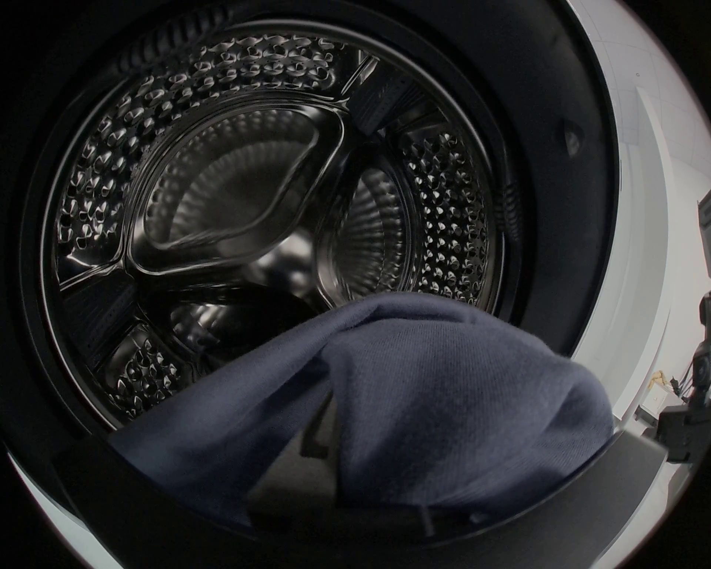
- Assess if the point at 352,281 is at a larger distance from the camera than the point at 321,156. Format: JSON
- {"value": true}
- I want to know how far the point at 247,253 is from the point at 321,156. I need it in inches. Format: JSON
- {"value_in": 6.9}
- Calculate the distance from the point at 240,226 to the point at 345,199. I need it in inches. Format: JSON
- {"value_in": 6.1}
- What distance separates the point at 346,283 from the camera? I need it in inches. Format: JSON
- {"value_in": 12.4}
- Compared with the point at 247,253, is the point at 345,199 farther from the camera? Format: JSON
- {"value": true}
